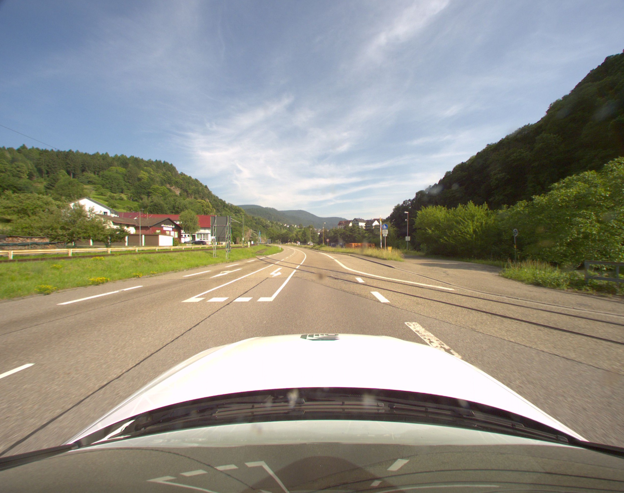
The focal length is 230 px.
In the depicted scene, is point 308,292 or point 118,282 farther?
point 118,282

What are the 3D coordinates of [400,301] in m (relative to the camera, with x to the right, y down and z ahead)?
(2.20, 1.45, 6.10)

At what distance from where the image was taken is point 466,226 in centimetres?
2540

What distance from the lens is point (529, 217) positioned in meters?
16.1

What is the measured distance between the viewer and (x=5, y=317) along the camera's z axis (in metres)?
5.02

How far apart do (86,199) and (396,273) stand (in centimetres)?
8426

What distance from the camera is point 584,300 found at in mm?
6006

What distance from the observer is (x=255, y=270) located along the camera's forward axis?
14484 mm

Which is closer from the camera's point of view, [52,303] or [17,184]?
[52,303]

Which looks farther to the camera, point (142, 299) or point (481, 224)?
point (481, 224)

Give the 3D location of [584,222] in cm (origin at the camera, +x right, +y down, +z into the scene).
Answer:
(1372, -114, 1193)

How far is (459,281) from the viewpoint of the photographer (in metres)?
9.33

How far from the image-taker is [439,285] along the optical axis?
27.8 feet

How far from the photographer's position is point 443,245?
29750 mm

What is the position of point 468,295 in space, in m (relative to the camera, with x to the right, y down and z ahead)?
(4.44, 1.44, 6.83)

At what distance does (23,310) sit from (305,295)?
682 centimetres

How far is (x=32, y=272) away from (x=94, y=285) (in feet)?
7.66

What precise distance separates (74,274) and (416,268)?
55.4 feet

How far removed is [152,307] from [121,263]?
35.1ft

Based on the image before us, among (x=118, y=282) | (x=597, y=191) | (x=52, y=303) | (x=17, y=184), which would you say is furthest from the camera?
(x=17, y=184)

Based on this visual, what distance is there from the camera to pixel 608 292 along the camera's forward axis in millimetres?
6784

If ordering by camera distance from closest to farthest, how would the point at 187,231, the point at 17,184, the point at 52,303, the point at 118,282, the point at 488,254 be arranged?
the point at 52,303, the point at 118,282, the point at 488,254, the point at 187,231, the point at 17,184

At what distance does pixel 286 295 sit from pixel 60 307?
5.66 m
